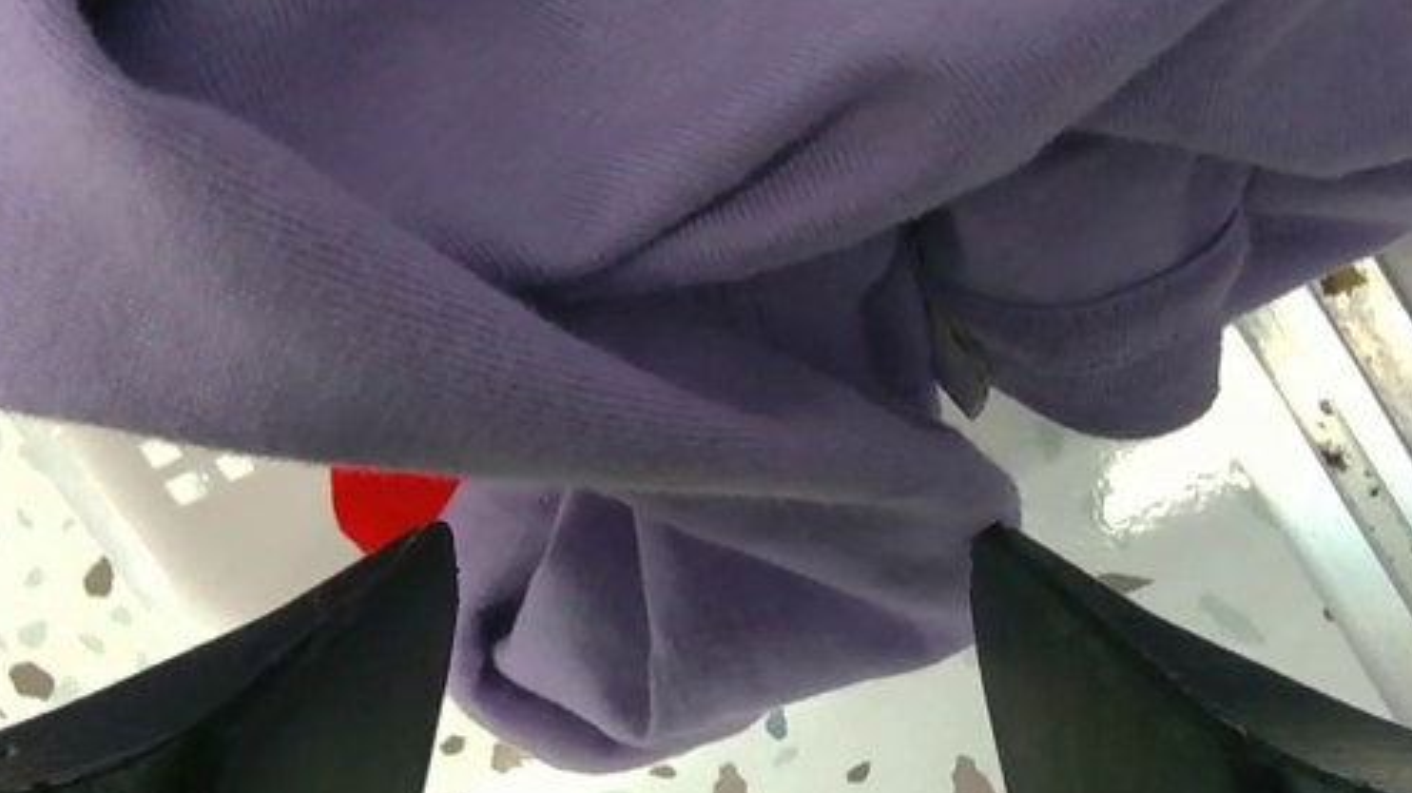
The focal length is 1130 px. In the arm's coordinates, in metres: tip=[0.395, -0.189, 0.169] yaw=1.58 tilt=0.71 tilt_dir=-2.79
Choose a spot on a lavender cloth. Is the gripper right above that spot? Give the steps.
Lavender cloth: at (523, 104)
Going straight down, the gripper lands at: (721, 543)
Error right in the picture ≈ 0.001 m
Error up in the picture ≈ 0.055 m
Picture right, in the arm's axes = (cos(yaw), sin(yaw)) = (cos(1.58), sin(1.58)) = (-0.009, 1.000)
Picture up, in the arm's axes = (-sin(yaw), cos(yaw)) = (-1.000, -0.009)
Move = error right * picture right + error up * picture up = 0.001 * (-0.009, 1.000) + 0.055 * (-1.000, -0.009) = (-0.055, 0.001) m
Goal = tip + move = (0.395, -0.189) + (-0.055, 0.001) = (0.340, -0.188) m
Length of the move = sqrt((-0.055)^2 + 0.001^2) = 0.055 m
Lined up (within 0.02 m)? 0.055 >= 0.02, so no
